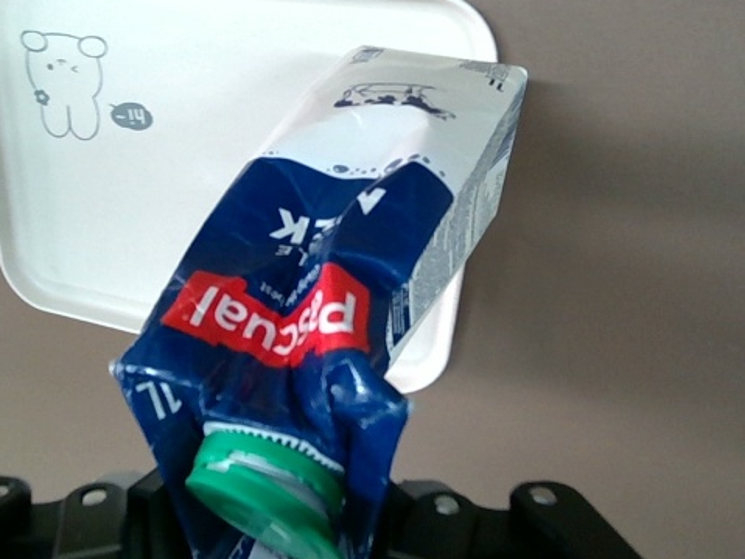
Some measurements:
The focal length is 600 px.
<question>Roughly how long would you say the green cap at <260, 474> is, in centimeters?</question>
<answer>2.5 cm</answer>
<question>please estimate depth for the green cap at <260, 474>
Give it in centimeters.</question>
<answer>9.4 cm</answer>
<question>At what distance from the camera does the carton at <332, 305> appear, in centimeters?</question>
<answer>10.3 cm</answer>
